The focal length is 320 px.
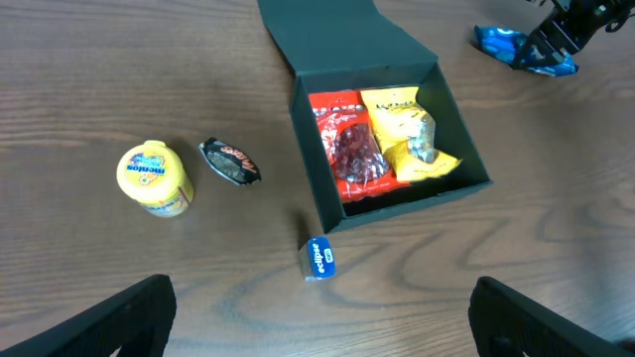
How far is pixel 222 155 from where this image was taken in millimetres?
389

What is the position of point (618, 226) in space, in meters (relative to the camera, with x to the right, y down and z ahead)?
(0.468, 0.075, 0.499)

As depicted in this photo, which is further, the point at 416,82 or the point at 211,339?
the point at 416,82

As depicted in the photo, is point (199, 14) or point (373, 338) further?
point (199, 14)

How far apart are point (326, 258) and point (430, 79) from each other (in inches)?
11.52

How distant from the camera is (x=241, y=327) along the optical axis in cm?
34.7

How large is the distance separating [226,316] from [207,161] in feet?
0.595

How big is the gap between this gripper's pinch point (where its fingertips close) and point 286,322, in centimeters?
29.4

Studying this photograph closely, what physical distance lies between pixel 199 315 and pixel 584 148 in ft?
2.110

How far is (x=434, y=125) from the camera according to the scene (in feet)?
1.382

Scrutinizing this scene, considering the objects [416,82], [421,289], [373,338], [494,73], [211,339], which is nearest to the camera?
[211,339]

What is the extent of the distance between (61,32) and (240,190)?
1.053 feet

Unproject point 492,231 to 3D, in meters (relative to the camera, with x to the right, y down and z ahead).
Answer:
(0.243, 0.074, 0.450)

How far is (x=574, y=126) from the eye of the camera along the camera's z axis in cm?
55.4

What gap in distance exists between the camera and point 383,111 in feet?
1.387

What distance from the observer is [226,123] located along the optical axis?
42.4 centimetres

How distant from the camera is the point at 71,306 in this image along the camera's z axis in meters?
0.322

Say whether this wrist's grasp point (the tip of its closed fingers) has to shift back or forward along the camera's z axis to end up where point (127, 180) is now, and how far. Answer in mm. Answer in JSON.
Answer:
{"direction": "forward", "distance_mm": 193}

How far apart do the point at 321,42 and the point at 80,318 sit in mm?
438

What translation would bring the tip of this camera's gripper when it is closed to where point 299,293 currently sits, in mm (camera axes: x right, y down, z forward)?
(-23, 98, 276)

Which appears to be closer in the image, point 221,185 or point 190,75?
point 221,185

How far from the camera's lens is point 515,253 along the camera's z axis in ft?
1.463

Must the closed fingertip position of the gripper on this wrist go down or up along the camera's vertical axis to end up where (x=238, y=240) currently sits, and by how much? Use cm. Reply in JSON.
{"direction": "down", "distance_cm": 3.8}

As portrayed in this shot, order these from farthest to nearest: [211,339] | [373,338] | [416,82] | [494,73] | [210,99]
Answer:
[494,73]
[416,82]
[210,99]
[373,338]
[211,339]

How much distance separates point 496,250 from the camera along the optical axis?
442mm

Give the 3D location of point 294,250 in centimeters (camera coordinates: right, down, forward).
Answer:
(-3.1, 8.6, 38.6)

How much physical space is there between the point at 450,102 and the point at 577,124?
0.311m
